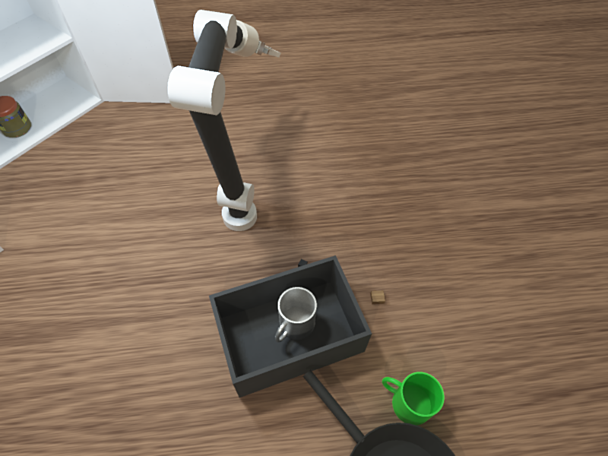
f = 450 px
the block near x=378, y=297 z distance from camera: 1100 millimeters
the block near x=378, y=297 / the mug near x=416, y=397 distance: 239 millimeters
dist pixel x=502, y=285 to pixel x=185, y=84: 888 millimeters
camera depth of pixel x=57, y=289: 1118 millimeters
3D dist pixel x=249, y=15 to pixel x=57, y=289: 1244 millimeters
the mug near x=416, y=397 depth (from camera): 986 millimeters
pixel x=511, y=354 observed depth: 1044 millimeters
